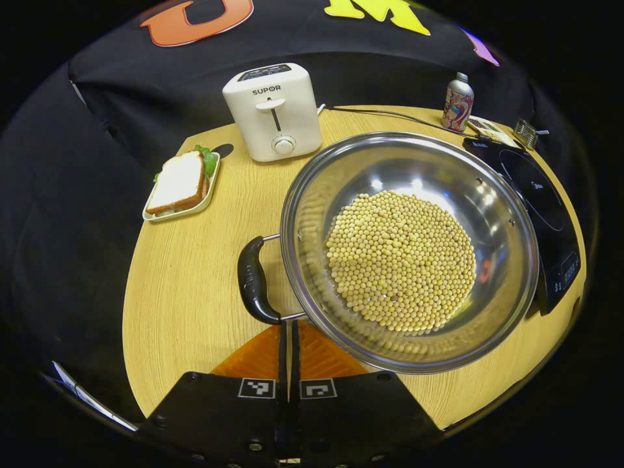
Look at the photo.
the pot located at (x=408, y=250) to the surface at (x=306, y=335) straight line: 15.0 cm
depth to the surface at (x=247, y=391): 5.4 cm
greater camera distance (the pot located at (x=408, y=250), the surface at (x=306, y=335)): the pot located at (x=408, y=250)
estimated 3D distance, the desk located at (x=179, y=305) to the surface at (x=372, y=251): 23.7 cm
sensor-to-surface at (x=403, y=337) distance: 14.7 cm
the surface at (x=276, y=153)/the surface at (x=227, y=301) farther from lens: the surface at (x=276, y=153)
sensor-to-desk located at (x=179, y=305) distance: 20.3 cm
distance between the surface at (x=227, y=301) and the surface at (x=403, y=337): 18.3 cm
